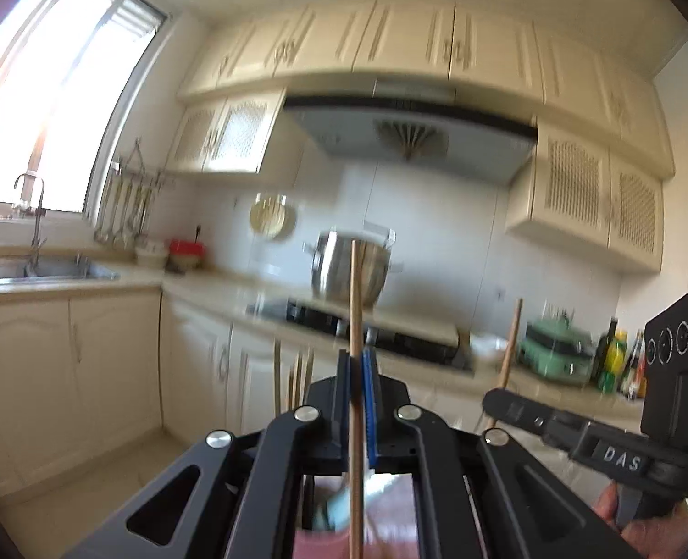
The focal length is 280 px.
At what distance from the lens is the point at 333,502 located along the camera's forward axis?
21.0cm

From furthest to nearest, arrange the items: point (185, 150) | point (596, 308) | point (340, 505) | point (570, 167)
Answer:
point (185, 150)
point (596, 308)
point (570, 167)
point (340, 505)

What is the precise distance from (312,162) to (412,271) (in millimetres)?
776

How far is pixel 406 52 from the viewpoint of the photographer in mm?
824

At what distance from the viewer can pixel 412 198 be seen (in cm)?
126.4

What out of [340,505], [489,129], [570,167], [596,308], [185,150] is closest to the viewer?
[340,505]

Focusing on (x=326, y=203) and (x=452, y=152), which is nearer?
(x=452, y=152)

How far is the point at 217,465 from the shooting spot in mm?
56

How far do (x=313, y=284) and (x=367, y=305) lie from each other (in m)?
0.212

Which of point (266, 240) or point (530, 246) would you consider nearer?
point (530, 246)

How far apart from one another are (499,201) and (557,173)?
364 millimetres

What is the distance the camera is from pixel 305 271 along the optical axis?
1.430 m

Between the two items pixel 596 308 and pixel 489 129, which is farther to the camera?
pixel 596 308

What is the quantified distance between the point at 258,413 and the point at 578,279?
1.519 m

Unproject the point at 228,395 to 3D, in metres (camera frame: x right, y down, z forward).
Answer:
(-0.423, 0.416, 0.900)

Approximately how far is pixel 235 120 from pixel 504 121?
1.223 metres

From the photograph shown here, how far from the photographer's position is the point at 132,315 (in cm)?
85.6

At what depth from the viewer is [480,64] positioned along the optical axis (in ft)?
2.440

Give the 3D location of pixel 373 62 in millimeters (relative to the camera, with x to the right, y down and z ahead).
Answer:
(105, -855, 865)

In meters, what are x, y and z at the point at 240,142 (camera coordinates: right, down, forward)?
(-0.505, -0.663, 1.190)

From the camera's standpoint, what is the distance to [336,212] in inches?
54.19

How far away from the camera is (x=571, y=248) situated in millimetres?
955

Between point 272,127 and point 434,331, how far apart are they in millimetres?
1100
